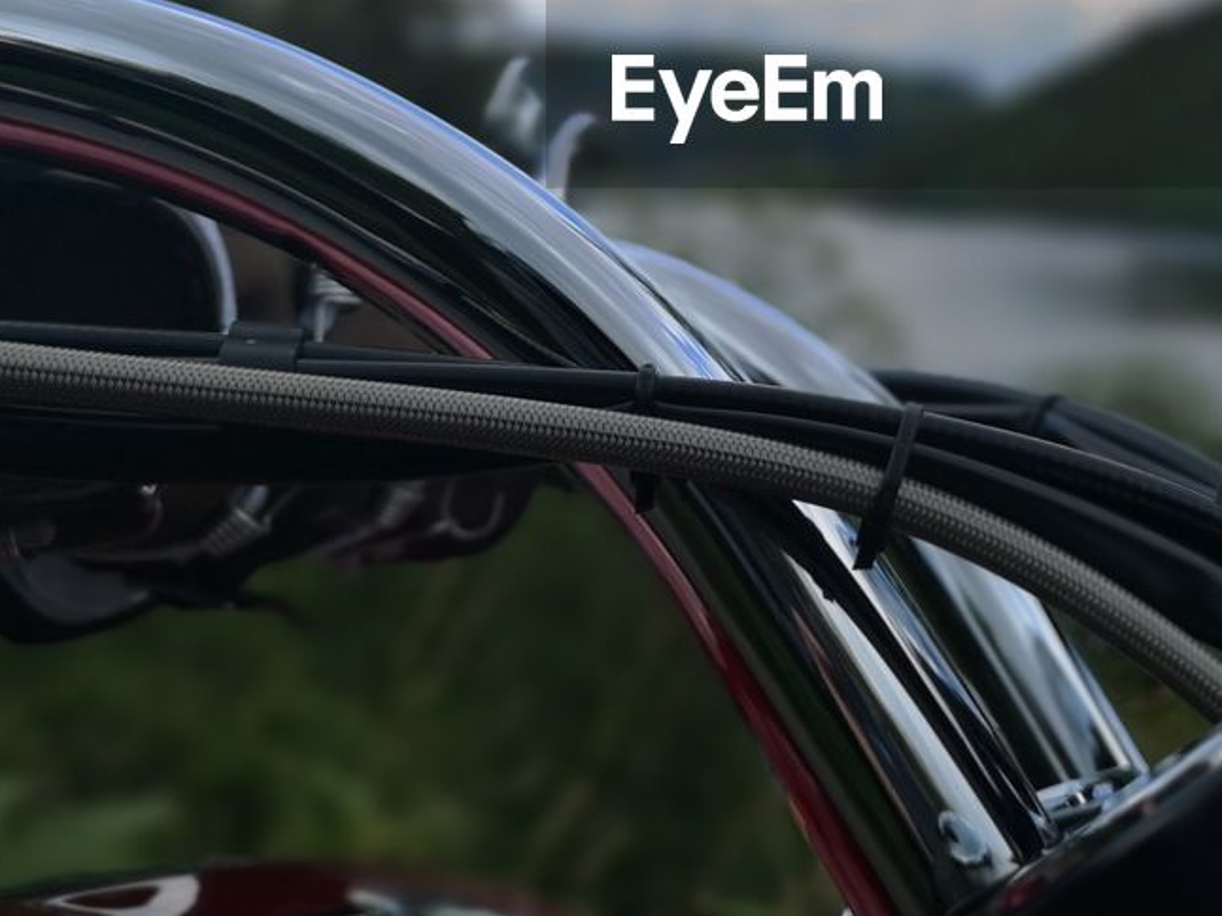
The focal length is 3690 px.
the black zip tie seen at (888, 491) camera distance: 76.7 cm.
